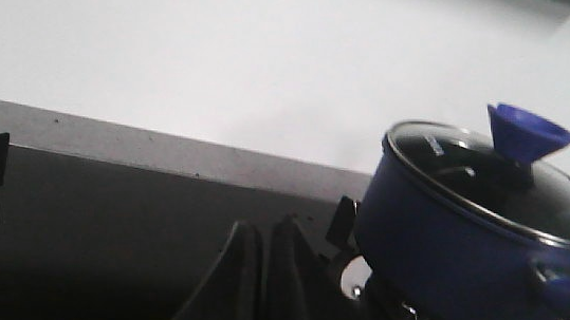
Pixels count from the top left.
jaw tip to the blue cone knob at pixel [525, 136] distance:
28 centimetres
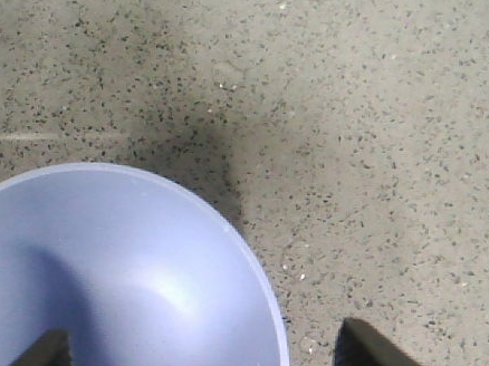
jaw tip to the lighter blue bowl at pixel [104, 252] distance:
15 centimetres
